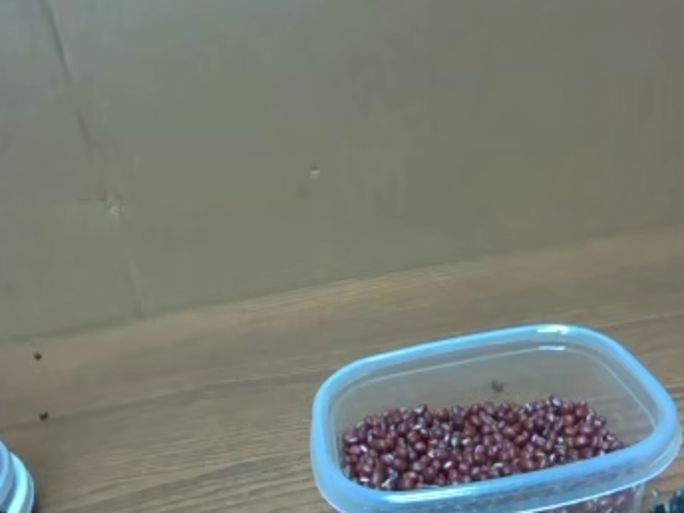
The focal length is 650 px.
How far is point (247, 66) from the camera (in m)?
0.549
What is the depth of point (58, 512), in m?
0.390
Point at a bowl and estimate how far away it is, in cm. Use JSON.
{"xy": [519, 364], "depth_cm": 34.6}
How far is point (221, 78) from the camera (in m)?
0.552
